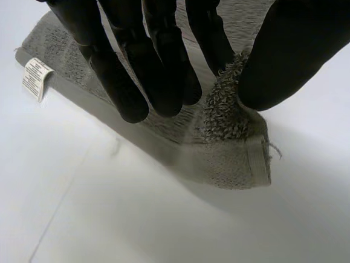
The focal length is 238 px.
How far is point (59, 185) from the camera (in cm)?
23.1
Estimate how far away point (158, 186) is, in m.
0.195
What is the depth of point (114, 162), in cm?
21.6
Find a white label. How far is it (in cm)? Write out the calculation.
Position in the image: (36, 78)
Edges: (30, 92), (41, 62)
Span in pixels = sqrt((41 - 30)**2 + (92 - 62)**2) = 32 px
True span ~ 4.0 cm
Distance = focal length * true span / span in pixels = 238 * 4.0 / 32 = 29.8 cm
